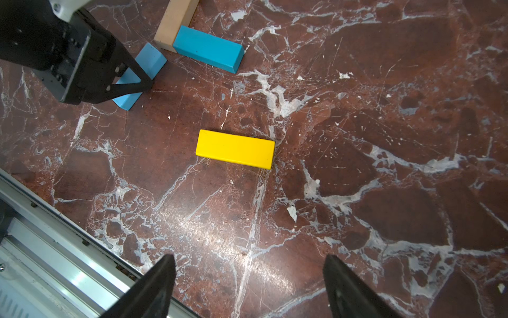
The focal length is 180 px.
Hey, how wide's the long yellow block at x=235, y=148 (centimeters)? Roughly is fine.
About 3 centimeters.
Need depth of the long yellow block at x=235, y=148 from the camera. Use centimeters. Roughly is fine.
Roughly 21 centimeters from the viewpoint.
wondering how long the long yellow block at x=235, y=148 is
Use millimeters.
Roughly 91 millimeters at its longest.
